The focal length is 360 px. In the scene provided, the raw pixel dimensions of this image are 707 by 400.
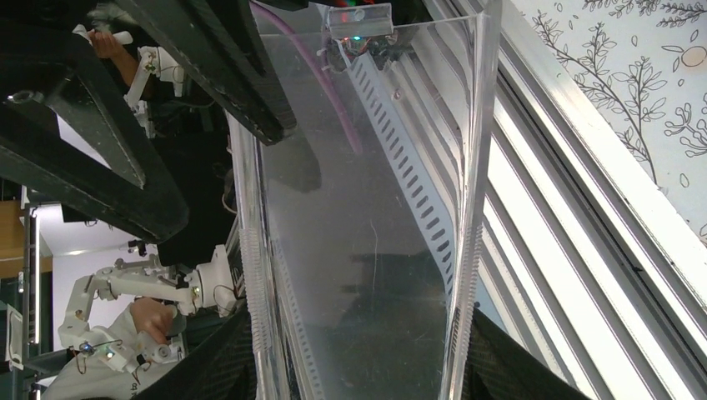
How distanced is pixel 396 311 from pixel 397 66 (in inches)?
2.75

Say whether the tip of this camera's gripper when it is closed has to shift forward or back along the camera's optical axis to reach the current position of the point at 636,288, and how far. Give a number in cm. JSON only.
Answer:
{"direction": "forward", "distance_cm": 10.0}

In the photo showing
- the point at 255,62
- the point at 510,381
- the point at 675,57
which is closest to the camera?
the point at 510,381

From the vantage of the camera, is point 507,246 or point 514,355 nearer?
point 514,355

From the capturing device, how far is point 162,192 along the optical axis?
0.10 meters

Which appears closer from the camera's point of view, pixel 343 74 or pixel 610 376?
pixel 343 74

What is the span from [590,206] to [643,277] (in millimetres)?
46

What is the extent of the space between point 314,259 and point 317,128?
0.04 metres

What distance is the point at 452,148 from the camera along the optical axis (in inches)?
3.92

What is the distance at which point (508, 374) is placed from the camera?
0.06 meters

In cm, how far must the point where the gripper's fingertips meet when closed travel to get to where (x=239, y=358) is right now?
3.2

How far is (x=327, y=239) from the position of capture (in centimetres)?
10.5

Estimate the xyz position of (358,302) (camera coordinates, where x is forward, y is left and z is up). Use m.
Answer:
(0.104, -0.001, -0.029)

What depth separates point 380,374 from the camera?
4.03 inches

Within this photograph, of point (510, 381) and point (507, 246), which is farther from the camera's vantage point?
point (507, 246)

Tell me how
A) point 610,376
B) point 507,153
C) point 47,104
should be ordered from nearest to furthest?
point 47,104, point 610,376, point 507,153

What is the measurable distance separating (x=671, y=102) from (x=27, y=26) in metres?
0.26

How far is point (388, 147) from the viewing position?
10.4cm

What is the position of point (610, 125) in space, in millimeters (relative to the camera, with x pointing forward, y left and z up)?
(199, -144, 44)

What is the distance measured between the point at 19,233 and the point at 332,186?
3050 mm

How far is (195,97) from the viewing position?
4.240ft

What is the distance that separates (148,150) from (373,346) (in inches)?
3.46

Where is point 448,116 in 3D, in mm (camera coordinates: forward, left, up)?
(99, -26, 24)

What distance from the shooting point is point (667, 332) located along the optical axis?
0.612ft

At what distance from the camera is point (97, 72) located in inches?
4.35

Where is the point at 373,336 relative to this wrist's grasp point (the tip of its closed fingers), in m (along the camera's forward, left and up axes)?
(0.008, -0.004, -0.004)

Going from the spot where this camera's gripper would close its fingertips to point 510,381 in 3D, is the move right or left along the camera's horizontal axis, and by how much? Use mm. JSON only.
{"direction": "right", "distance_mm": 25}
